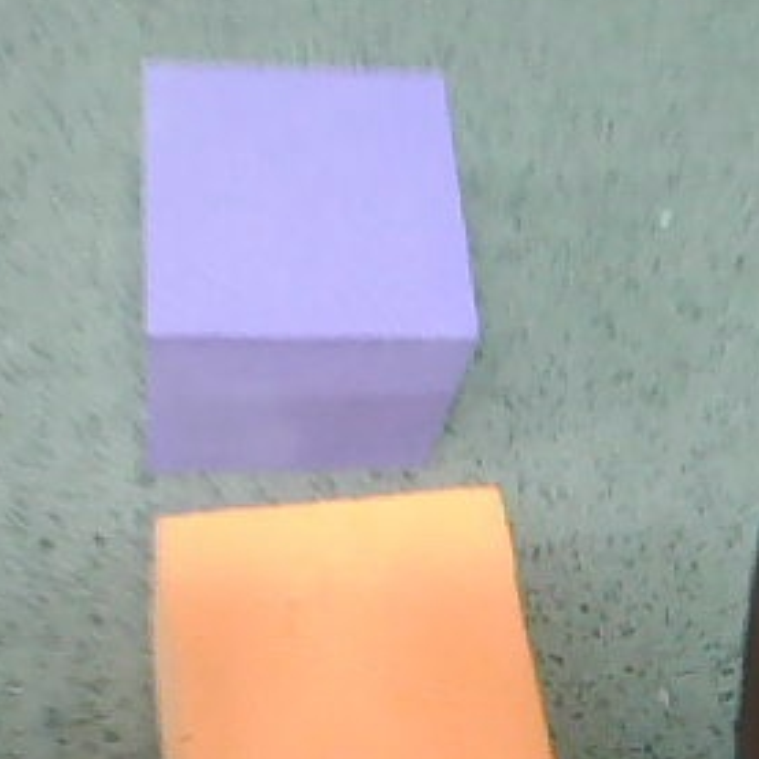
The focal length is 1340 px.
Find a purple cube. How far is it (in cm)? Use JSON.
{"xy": [313, 324], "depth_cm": 23.9}
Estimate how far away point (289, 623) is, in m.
0.212
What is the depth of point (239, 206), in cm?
24.9
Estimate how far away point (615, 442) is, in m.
0.303
